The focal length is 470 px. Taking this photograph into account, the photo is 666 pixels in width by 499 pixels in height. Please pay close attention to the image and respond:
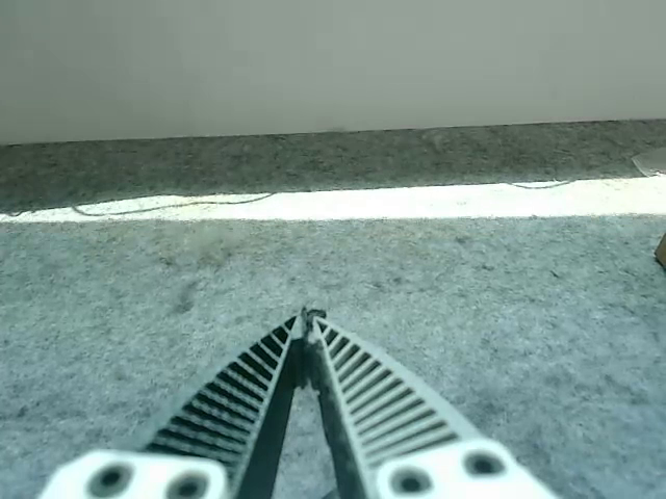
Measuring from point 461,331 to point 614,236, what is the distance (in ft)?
0.487

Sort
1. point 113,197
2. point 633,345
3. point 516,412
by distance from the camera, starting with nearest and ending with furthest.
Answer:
point 516,412, point 633,345, point 113,197

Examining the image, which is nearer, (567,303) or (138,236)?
(567,303)

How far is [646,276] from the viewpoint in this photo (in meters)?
0.297

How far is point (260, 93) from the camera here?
1.423ft

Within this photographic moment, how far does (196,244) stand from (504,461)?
284mm

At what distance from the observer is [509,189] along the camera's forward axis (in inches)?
14.78

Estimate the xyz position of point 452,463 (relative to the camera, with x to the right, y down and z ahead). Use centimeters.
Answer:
(1.9, 3.4, 7.5)

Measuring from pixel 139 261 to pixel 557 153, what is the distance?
35.6 centimetres

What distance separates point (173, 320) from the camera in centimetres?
27.5

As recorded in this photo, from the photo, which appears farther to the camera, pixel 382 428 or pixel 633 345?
pixel 633 345

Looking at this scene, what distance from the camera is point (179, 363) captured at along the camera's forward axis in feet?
0.826

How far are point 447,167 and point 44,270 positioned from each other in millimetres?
315

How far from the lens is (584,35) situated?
1.362 ft

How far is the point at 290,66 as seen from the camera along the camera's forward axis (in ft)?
1.378

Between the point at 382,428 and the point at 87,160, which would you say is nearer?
the point at 382,428

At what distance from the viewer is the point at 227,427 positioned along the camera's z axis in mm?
89

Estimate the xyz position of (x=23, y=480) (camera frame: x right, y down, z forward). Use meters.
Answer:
(-0.136, 0.102, 0.205)

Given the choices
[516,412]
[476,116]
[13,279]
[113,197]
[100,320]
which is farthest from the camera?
[476,116]

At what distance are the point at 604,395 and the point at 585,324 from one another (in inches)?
1.82

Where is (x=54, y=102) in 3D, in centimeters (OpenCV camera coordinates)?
(-25.4, -13.3, 43.0)

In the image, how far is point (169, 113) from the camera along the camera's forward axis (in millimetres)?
442

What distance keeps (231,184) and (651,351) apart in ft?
1.012
